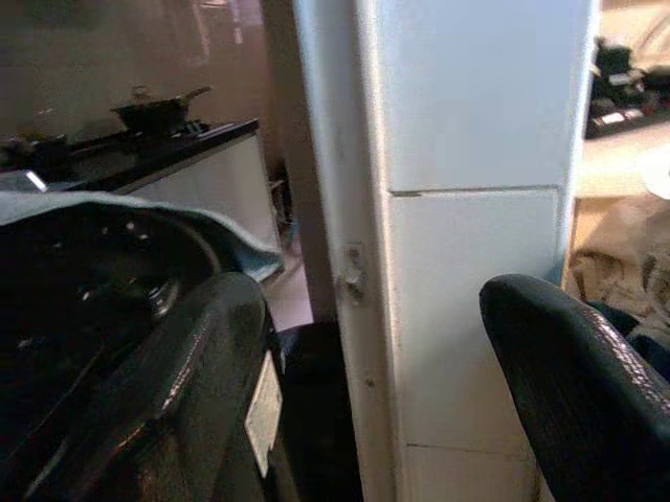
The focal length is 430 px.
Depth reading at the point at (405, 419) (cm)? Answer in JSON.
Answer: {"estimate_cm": 43.3}
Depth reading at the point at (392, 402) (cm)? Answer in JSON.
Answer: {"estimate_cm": 41.7}
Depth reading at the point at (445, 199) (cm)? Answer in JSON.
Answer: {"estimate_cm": 31.9}
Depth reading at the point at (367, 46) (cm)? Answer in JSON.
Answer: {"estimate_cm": 27.0}
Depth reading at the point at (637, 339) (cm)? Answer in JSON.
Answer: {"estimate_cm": 25.2}
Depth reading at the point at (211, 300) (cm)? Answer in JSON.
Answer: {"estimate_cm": 8.0}
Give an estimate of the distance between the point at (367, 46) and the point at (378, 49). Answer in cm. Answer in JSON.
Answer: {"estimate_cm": 0.7}
